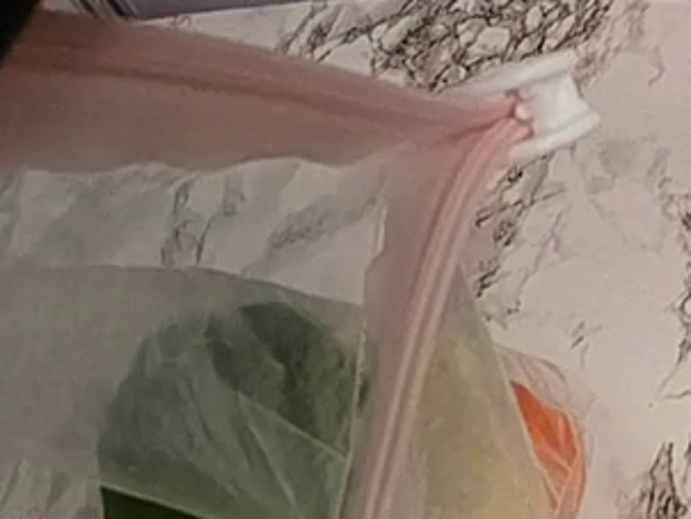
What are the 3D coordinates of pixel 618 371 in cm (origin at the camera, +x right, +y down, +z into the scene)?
(12.5, 4.8, 33.5)

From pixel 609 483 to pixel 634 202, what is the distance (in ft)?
0.49

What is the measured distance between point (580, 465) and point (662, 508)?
1.63 inches

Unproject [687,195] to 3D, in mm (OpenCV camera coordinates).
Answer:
(176, -38, 374)

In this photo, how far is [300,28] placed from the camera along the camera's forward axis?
0.55 meters

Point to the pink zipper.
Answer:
(378,444)

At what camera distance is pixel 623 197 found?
1.265 feet

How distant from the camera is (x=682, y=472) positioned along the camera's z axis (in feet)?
0.98

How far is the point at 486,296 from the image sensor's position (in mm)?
379

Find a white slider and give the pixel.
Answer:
(550, 94)

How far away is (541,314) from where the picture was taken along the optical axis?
36.3cm

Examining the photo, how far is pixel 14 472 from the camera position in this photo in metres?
0.41

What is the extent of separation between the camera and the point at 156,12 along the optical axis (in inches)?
26.45

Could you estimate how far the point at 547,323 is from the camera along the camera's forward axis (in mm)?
360
